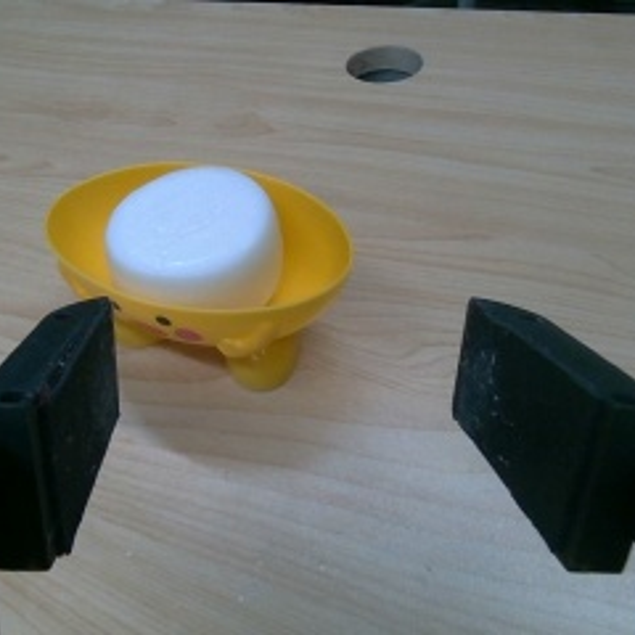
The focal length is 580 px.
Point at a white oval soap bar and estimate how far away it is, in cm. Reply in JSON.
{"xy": [191, 236], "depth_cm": 20.3}
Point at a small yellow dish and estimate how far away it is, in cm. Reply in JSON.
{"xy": [255, 334], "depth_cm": 19.4}
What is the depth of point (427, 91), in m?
0.353
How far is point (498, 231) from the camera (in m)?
0.269
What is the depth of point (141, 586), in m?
0.190
